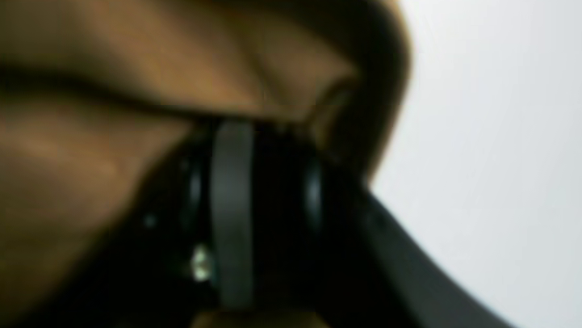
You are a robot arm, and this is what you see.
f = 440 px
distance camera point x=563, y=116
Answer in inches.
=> around 6.0 in
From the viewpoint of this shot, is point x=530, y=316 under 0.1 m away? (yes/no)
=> no
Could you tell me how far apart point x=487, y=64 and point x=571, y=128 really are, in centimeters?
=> around 3.8 cm
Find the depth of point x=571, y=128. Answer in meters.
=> around 0.154 m
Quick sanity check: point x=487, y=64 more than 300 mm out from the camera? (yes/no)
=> no
